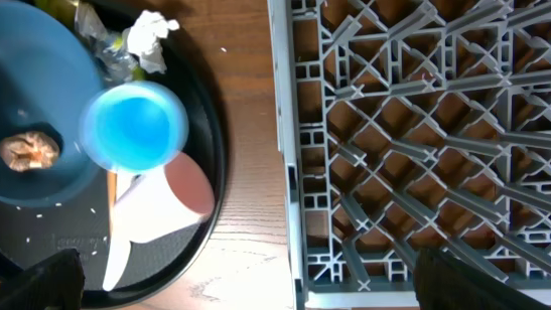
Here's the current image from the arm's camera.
**What depth would a depth sensor at the camera report for the dark blue bowl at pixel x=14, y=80?**
14.7 inches

**Sideways distance, fingertips to the dark blue bowl?**
left: 10.6 inches

